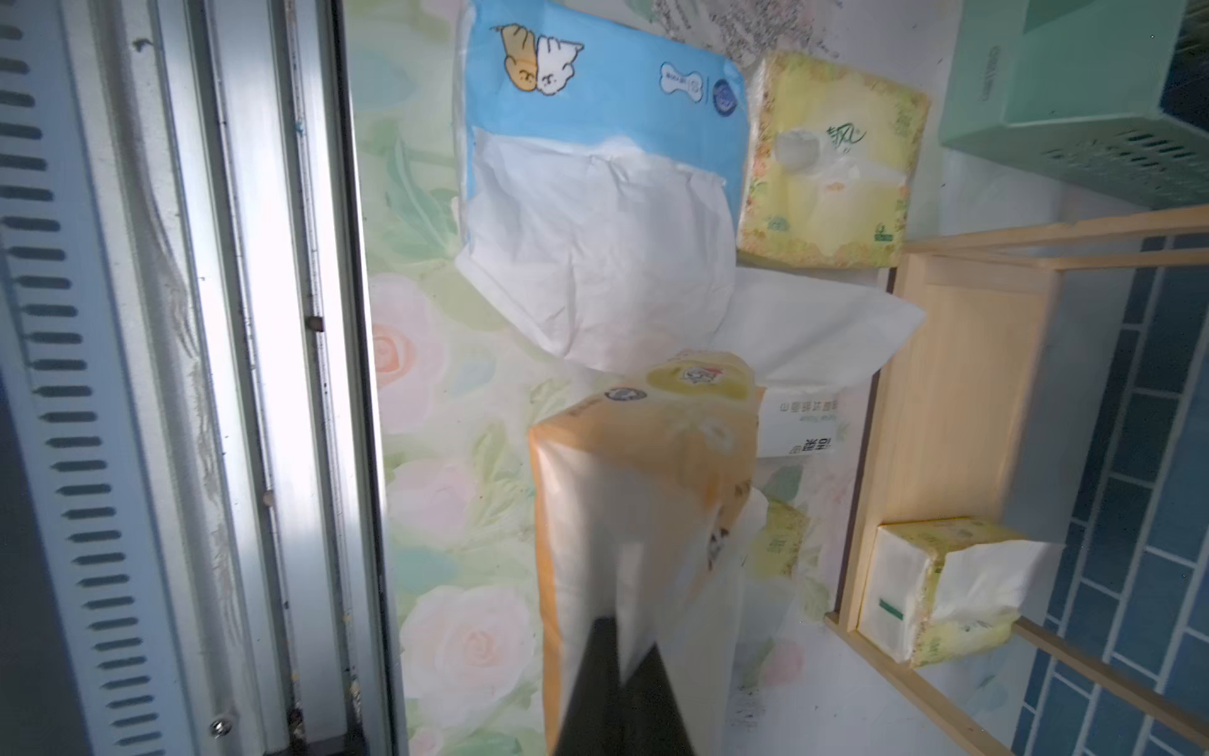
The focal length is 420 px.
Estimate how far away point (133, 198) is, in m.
0.186
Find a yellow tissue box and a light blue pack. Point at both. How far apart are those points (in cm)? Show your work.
Yellow tissue box: pixel (837, 121), depth ≈ 24.2 cm
Light blue pack: pixel (568, 77), depth ≈ 18.5 cm
Offset across the image ≈ 14.9 cm
Depth offset = 24.2 - 18.5 = 5.7 cm
Straight-line distance = √(offset across the image² + depth offset²) = √(14.9² + 5.7²) = 16.0 cm
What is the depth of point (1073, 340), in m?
0.433
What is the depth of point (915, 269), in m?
0.312
